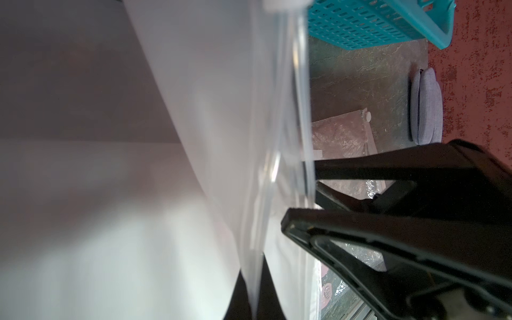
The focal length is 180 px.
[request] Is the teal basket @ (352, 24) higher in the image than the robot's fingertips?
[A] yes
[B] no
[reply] A
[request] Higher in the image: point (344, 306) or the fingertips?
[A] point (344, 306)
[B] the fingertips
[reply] B
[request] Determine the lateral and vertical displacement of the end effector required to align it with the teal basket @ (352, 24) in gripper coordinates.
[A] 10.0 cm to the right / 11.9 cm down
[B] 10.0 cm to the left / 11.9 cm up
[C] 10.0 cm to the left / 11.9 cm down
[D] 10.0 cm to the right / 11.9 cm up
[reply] D
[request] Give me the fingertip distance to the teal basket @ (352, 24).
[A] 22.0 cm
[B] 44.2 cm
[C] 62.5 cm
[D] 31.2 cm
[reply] A
